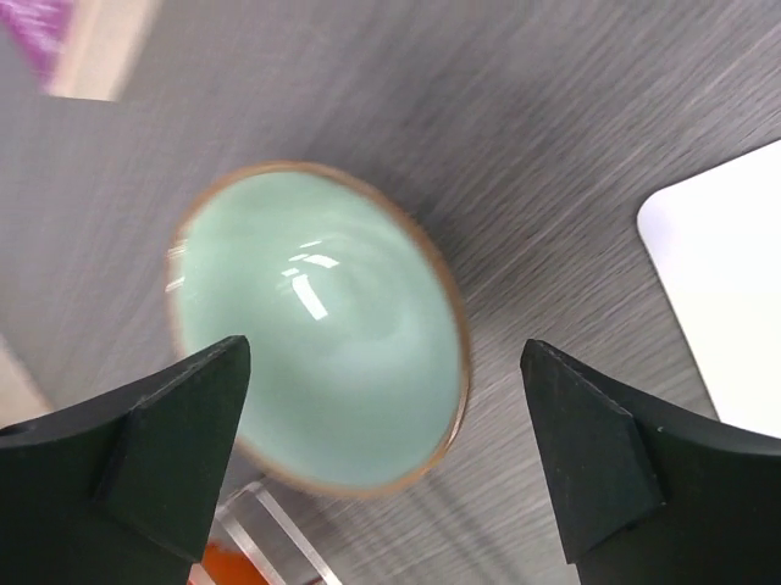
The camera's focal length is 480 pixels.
Nudging the purple book so it sits further from the image's vertical centre line means moving it which way, left or right?
Answer:
left
If the wrist camera were remounted upside down, on which side of the gripper would the purple book show up in its photos, left or right?
Answer:
right
